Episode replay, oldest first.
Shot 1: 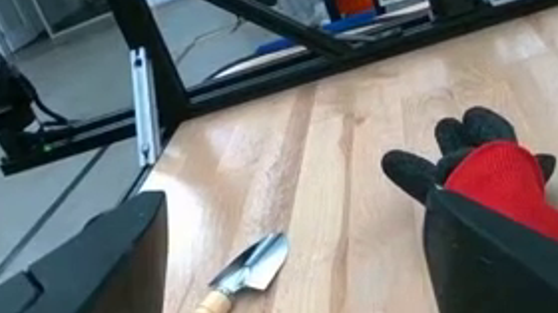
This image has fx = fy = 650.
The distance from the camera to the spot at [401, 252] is forty-two centimetres.
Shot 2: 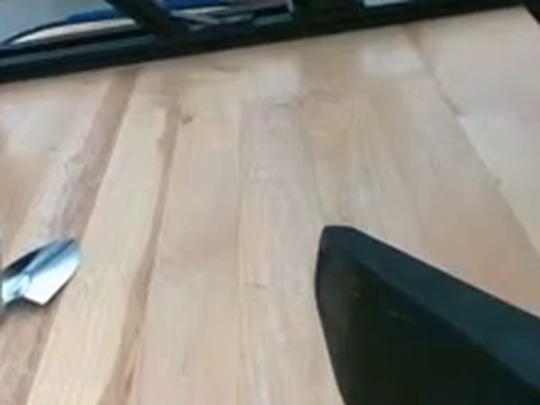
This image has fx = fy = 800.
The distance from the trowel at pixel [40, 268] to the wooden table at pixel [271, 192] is fifteen centimetres.
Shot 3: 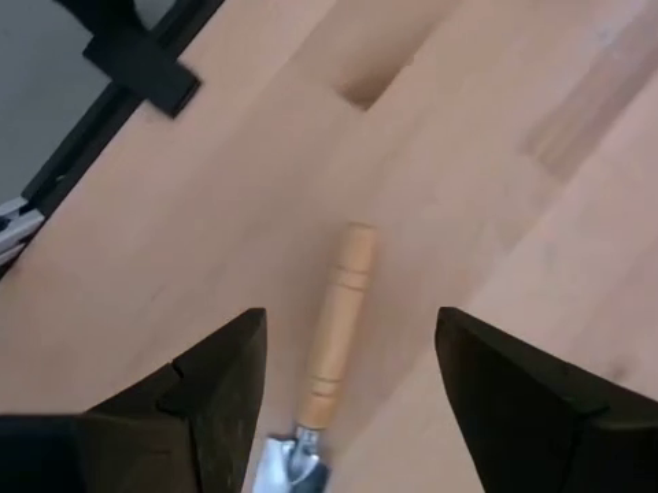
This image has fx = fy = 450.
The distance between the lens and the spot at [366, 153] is twenty-three centimetres.
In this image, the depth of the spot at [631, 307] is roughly twenty-two centimetres.
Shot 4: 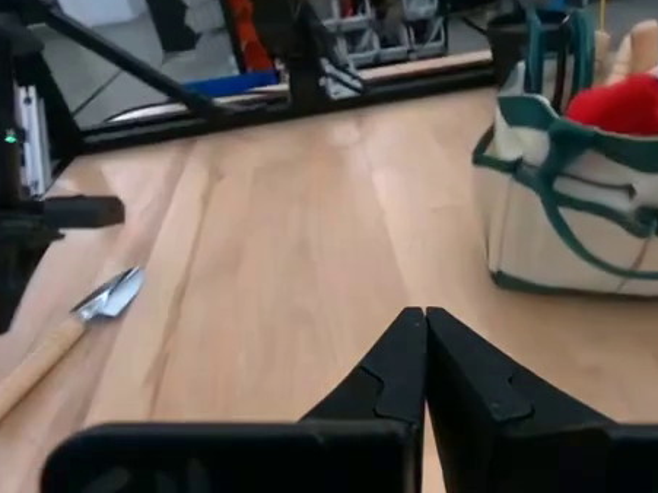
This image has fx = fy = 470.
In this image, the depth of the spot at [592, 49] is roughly thirty-three centimetres.
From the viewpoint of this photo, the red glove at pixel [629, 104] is twenty-four centimetres away.
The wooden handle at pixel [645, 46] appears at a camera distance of twenty-seven centimetres.
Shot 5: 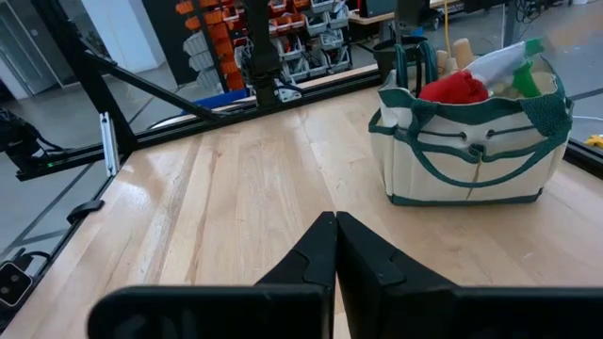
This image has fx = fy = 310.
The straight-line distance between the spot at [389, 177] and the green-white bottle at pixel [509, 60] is seventeen centimetres.
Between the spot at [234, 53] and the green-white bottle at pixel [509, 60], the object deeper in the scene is the spot at [234, 53].
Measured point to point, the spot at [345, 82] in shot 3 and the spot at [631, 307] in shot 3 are eighteen centimetres apart.
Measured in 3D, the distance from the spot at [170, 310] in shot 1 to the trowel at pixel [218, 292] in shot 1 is five centimetres.
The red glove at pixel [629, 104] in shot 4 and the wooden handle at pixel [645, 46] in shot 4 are seven centimetres apart.
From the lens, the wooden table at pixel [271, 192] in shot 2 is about fifty centimetres away.
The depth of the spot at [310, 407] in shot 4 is thirty-one centimetres.
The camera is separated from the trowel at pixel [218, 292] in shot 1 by forty-three centimetres.
